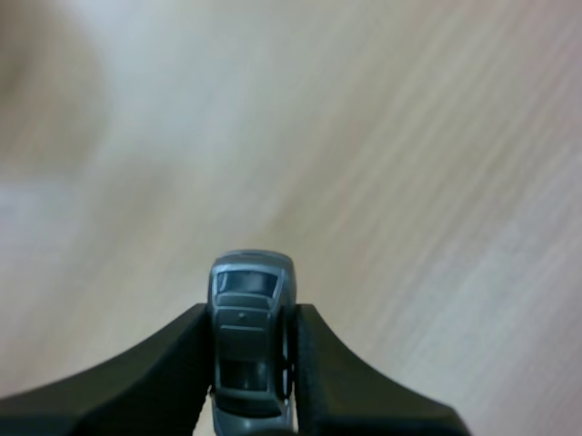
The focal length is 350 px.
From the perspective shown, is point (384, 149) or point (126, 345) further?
point (126, 345)

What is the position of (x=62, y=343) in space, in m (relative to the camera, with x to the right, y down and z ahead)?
(-0.133, 0.071, 0.201)

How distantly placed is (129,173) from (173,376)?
0.14 meters

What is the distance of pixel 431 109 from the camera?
0.551 ft

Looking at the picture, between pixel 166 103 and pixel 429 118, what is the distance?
5.27 inches

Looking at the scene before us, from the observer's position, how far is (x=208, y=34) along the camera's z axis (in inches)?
7.10

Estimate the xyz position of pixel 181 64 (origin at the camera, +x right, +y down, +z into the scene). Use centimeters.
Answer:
(-5.8, -8.2, 18.3)

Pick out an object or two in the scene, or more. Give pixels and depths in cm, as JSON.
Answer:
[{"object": "small grey toy car", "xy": [250, 345], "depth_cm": 10.1}]

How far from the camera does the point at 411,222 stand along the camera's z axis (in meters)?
0.18

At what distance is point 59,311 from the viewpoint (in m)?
0.20

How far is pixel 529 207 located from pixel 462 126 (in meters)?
0.05

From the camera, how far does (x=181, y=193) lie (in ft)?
0.62

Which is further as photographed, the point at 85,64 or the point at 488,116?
the point at 85,64

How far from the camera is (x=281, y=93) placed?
0.18 metres

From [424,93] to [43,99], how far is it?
0.20 metres

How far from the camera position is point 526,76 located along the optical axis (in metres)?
0.16

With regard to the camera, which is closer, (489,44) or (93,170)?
(489,44)

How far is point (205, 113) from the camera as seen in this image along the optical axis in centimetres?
18.3
